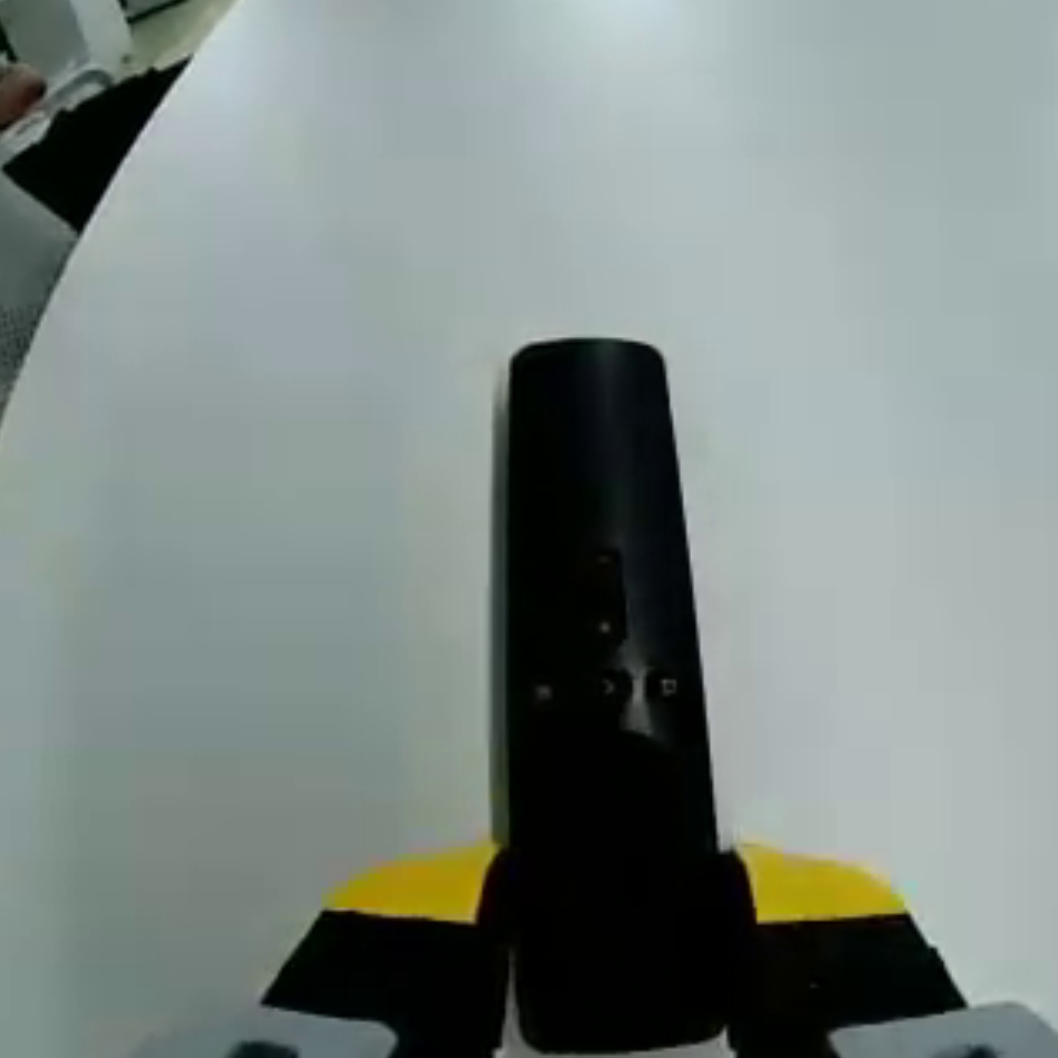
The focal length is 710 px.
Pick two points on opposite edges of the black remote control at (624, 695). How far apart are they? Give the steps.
True size ≈ 3.6 cm
Edges: (506, 698), (700, 694)
Size in the image = √((700 − 506)² + (698 − 694)²) = 194 px
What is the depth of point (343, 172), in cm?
22.9
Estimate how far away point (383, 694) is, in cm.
14.2
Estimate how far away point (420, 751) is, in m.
0.136
